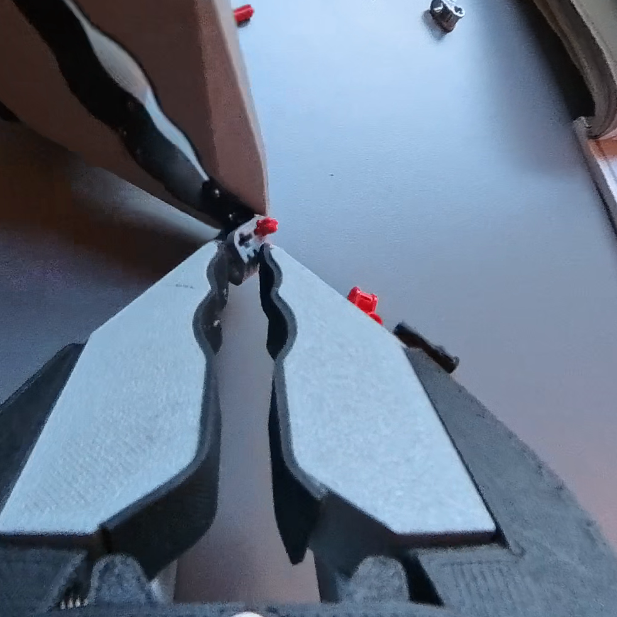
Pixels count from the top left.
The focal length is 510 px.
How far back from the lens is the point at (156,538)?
About 6.7 cm
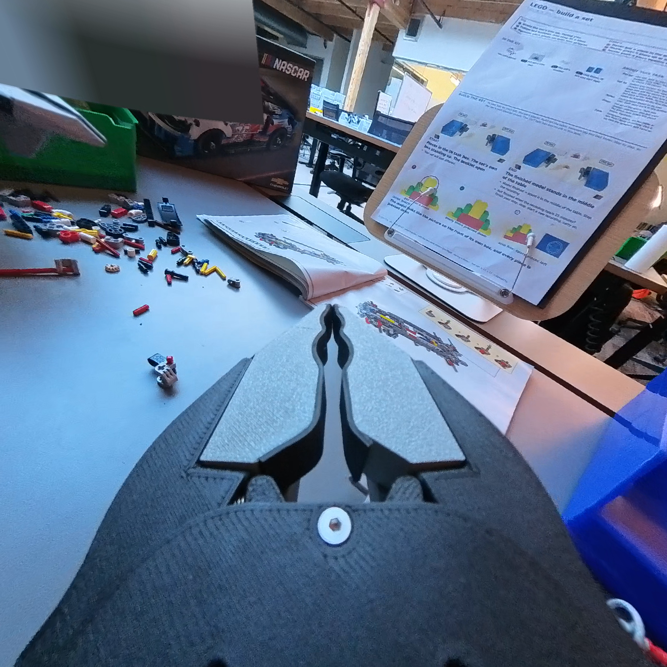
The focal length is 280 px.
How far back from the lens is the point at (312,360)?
About 9.6 cm
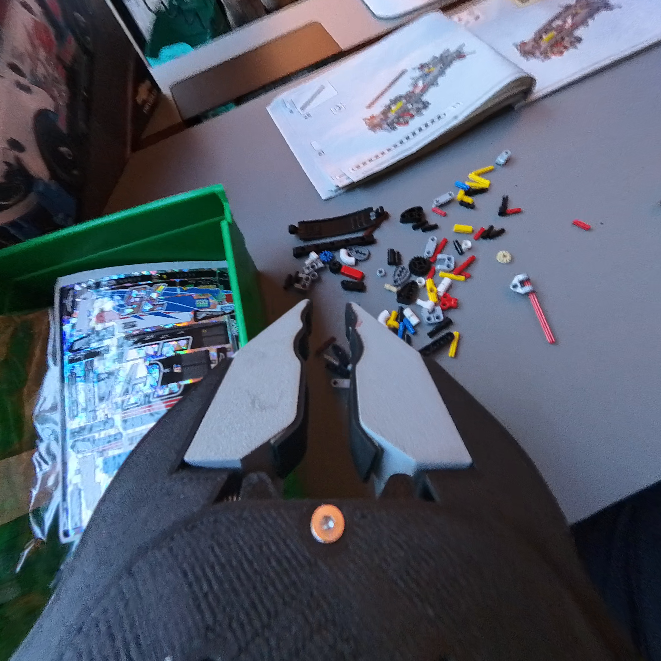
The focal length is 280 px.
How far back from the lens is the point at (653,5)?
About 34.7 cm
